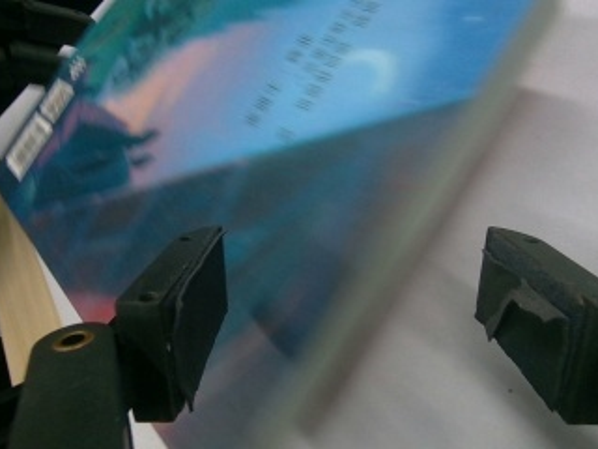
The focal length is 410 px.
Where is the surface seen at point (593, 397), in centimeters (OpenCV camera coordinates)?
(5.0, 3.0, 6.7)

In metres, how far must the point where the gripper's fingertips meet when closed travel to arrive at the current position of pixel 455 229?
0.05

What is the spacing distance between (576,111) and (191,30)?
0.561ft

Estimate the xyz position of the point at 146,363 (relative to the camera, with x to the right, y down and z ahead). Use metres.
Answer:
(-0.026, 0.024, 0.070)

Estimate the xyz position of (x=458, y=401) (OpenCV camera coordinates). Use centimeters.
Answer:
(4.7, 5.2, 11.7)

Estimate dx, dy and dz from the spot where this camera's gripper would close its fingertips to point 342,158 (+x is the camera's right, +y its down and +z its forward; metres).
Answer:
(0.002, -0.029, 0.026)

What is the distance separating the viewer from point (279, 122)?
15.6 cm

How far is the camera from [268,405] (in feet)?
0.46

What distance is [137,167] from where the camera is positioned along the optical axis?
0.631 feet

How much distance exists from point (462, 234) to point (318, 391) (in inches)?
2.87

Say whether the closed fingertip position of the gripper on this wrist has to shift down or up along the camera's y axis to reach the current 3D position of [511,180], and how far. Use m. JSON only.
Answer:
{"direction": "up", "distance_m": 0.022}

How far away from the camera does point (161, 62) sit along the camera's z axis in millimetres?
205

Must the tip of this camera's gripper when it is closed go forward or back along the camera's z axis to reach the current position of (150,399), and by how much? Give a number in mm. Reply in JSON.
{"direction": "back", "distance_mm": 40}

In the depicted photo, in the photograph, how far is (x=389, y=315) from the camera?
0.14m

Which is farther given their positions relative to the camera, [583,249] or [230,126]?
[230,126]

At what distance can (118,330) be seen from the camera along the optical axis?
0.226 feet

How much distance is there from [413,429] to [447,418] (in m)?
0.01

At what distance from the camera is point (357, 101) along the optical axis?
14.1 centimetres

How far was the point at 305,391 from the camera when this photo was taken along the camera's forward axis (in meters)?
0.14

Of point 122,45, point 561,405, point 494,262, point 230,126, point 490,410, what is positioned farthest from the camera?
point 122,45

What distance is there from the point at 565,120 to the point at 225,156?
12.6 cm

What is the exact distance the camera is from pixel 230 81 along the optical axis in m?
0.17

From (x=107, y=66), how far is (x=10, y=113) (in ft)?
0.78

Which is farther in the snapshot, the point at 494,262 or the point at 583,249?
the point at 583,249

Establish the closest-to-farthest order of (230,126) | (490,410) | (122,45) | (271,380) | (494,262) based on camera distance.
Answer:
1. (494,262)
2. (490,410)
3. (271,380)
4. (230,126)
5. (122,45)

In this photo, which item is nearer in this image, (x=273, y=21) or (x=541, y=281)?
(x=541, y=281)

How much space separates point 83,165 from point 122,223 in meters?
0.05
